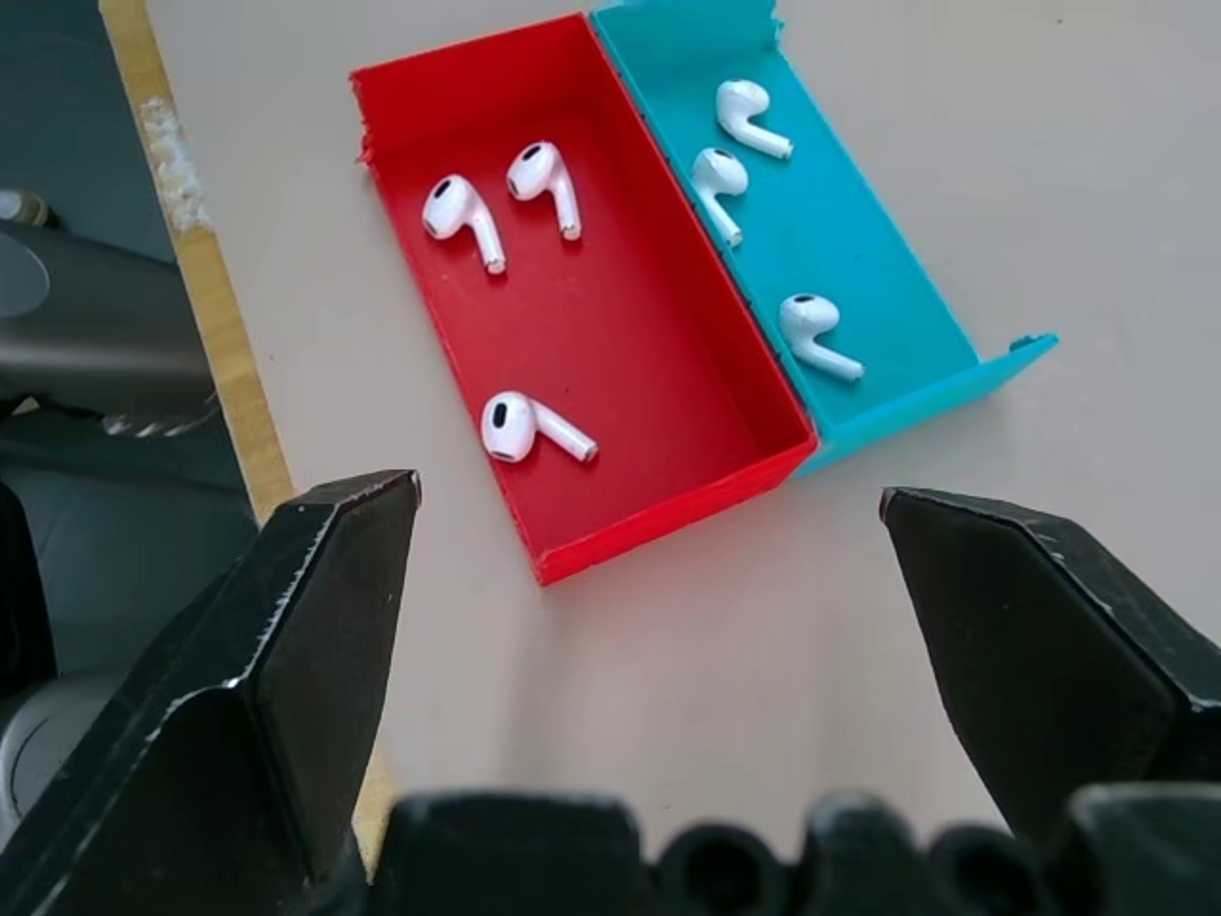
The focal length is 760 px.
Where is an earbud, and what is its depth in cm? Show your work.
Location: (455, 205)
Opposite edges: (429, 195), (498, 238)
Size in the image = sqrt((498 - 429)^2 + (238 - 195)^2) = 81 px
Real size ≈ 2.4 cm
Depth = focal length * real size / size in the image = 760 * 2.4 / 81 = 22.5 cm
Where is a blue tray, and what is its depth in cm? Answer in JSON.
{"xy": [821, 233], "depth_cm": 24.5}
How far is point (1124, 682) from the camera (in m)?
0.062
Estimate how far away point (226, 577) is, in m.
0.066
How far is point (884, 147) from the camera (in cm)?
26.1
